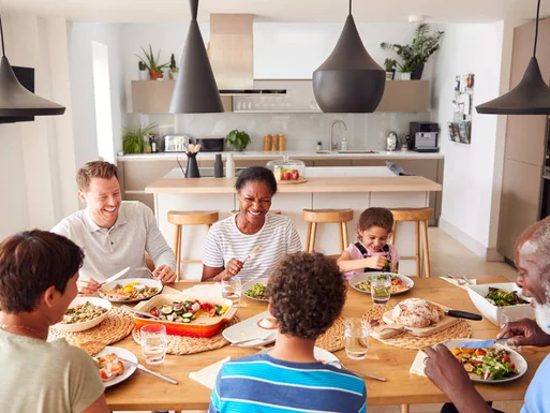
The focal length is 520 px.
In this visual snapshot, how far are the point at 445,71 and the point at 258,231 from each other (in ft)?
16.6

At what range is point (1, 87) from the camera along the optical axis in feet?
6.62

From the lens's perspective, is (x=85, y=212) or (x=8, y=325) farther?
(x=85, y=212)

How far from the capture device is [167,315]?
194 cm

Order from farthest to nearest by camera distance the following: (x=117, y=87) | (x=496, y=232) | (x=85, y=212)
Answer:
(x=117, y=87) > (x=496, y=232) > (x=85, y=212)

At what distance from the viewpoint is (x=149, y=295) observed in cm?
224

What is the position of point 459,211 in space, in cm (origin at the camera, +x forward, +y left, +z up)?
(638, -228, -7)

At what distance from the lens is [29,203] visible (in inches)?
196

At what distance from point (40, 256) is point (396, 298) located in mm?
1487

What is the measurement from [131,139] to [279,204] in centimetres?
342

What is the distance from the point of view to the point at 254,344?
179 cm

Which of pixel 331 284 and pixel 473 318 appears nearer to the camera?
pixel 331 284

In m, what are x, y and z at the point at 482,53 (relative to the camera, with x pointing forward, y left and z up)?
(5.61, -2.26, 1.66)

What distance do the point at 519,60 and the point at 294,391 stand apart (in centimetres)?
479

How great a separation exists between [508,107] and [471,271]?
3175 mm

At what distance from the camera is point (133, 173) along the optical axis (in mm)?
6870

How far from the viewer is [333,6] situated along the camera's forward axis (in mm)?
4457

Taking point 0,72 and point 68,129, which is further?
point 68,129

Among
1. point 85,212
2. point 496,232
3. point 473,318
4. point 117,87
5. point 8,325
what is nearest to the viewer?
point 8,325

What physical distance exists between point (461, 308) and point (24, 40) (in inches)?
176

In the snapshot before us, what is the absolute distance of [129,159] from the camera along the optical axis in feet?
22.4

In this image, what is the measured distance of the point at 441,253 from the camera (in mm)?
5780

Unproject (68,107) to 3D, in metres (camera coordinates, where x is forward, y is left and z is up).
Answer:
(5.05, 2.00, 0.95)
